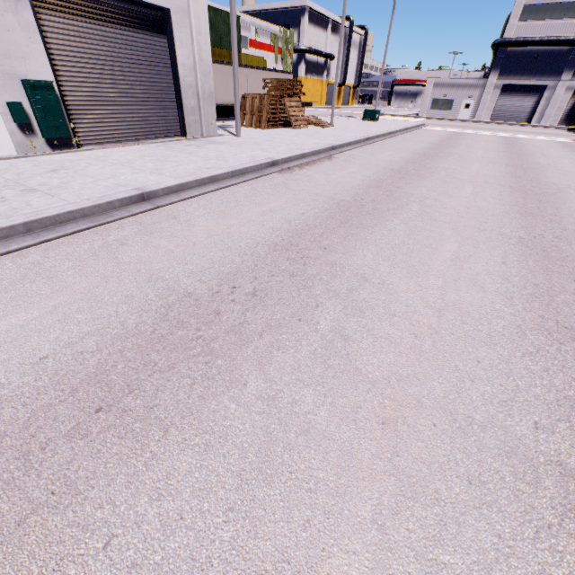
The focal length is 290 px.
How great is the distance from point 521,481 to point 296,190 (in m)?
7.16

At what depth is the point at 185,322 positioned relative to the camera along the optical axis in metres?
3.17

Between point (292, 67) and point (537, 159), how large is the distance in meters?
57.6

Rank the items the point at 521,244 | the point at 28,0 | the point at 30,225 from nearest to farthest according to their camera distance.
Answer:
the point at 30,225, the point at 521,244, the point at 28,0

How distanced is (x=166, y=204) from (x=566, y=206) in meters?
10.1

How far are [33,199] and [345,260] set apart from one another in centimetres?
596

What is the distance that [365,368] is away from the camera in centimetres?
273

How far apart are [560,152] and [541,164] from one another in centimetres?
677

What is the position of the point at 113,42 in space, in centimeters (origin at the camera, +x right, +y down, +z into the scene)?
(-630, -887, 1041)

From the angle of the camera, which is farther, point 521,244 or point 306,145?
point 306,145

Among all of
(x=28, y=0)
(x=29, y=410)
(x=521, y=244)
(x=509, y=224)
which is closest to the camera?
(x=29, y=410)

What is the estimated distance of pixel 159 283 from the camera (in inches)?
148

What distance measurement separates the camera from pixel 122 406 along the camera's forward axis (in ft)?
7.54

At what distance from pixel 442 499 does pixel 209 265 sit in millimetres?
3605

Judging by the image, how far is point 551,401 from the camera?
2.52 m

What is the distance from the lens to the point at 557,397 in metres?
2.56

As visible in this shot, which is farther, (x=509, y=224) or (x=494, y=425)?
(x=509, y=224)

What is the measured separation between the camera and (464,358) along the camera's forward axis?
9.50ft

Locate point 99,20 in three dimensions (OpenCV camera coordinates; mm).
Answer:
(-6455, -9166, 9859)

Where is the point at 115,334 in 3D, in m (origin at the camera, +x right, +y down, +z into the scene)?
(-1.77, 0.49, 2.96)

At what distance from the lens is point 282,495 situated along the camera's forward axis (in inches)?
72.4

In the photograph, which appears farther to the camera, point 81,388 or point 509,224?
point 509,224

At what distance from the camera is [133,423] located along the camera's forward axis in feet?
7.18
